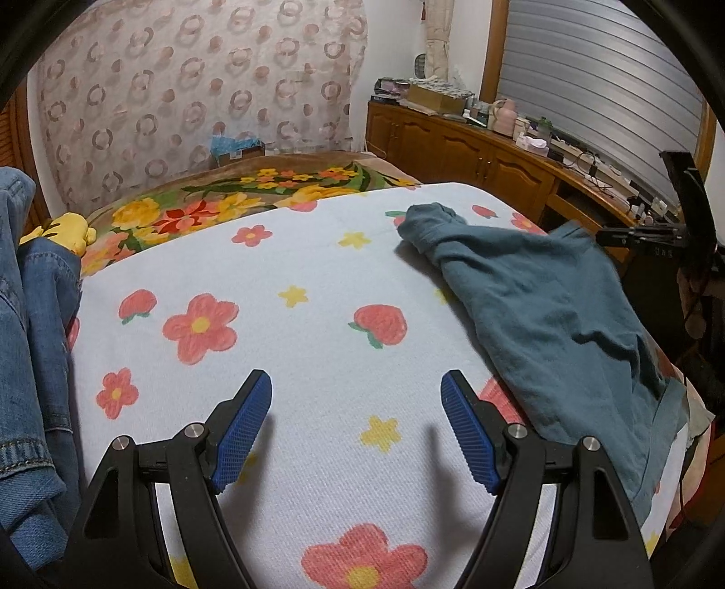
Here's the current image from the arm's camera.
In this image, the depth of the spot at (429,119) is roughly 132 centimeters.
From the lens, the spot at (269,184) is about 96 centimeters away.
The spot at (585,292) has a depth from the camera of 20 centimeters.
